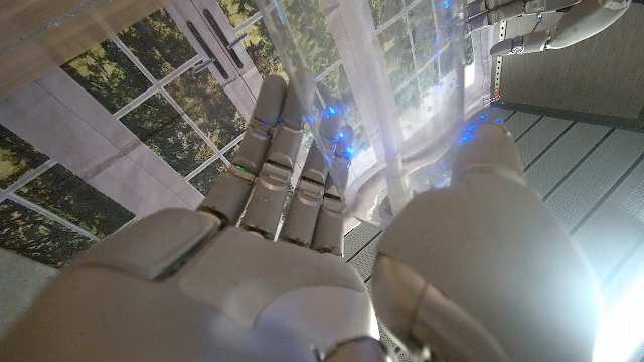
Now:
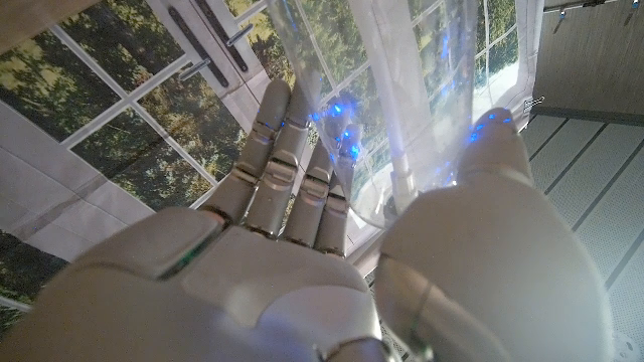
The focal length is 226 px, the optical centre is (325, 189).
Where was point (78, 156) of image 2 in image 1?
[123, 124]
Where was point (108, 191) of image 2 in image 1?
[141, 151]
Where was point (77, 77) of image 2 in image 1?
[126, 70]
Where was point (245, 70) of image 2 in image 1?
[240, 67]
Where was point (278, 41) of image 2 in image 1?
[266, 46]
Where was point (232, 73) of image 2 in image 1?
[231, 69]
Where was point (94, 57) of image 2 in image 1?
[136, 56]
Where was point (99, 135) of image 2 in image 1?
[137, 110]
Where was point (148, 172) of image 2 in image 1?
[169, 139]
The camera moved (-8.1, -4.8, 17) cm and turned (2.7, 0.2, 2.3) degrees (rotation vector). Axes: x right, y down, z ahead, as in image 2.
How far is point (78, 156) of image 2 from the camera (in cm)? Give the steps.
In image 1: (123, 124)
Lens distortion: small
With the camera's turn undone = (123, 124) rotated by (-2.7, -0.2, -2.3) degrees = (122, 143)
Disparity in x = 122 - 78 = 44 px
Pixels from centre = 122 - 325 = -203 px
Depth = (focal length * move right - pixels from centre * move ahead) / disparity = (226 * (-8.1) - (-203) * 17) / 44 = (-1830.6 - (-3451)) / 44 = 1620.4 / 44 = 36.8 cm
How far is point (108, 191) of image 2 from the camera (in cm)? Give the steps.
In image 1: (141, 151)
Lens distortion: small
With the camera's turn undone = (141, 151) rotated by (-2.7, -0.2, -2.3) degrees = (140, 169)
Disparity in x = 140 - 108 = 32 px
Pixels from centre = 140 - 325 = -185 px
Depth = (focal length * move right - pixels from centre * move ahead) / disparity = (226 * (-8.1) - (-185) * 17) / 32 = (-1830.6 - (-3145)) / 32 = 1314.4 / 32 = 41.1 cm
